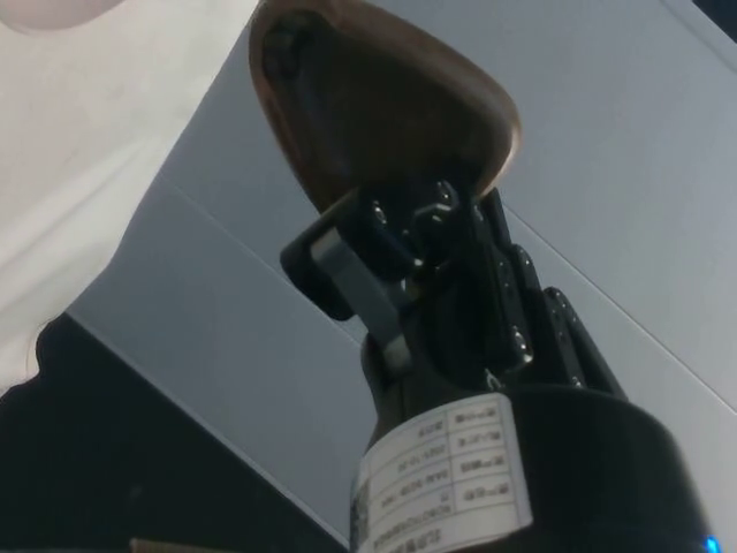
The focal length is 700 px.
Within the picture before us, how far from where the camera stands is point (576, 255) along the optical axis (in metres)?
1.17

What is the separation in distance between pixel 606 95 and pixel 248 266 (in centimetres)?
65.8

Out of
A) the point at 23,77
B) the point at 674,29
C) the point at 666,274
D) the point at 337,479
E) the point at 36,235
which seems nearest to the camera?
the point at 23,77

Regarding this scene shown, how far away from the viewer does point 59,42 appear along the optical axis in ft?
1.27

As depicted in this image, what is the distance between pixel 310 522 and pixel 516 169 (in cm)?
84.5

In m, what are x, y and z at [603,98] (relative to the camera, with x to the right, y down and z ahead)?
(0.354, -0.290, 1.073)

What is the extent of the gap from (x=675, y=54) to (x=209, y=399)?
1.03 meters

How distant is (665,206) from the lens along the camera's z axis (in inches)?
43.16

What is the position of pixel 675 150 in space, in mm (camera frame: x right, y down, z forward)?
(459, -209, 1065)

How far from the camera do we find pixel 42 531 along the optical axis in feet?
4.34

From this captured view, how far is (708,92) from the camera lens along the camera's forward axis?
1030mm

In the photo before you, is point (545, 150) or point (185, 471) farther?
point (185, 471)

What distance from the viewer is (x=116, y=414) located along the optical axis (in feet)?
4.70

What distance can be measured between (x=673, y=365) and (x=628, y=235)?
0.789 ft

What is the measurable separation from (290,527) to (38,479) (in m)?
0.50

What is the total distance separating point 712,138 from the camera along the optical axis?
3.430 ft

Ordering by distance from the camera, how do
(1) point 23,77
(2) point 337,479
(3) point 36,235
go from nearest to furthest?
(1) point 23,77 < (3) point 36,235 < (2) point 337,479

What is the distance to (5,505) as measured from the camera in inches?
51.70

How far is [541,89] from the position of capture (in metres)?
1.10

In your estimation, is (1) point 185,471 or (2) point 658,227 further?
(1) point 185,471

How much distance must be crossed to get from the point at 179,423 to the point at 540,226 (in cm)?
83.2

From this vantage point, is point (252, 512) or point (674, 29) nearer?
point (674, 29)

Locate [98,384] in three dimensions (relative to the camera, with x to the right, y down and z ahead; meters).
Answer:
(-0.555, 0.193, 1.437)
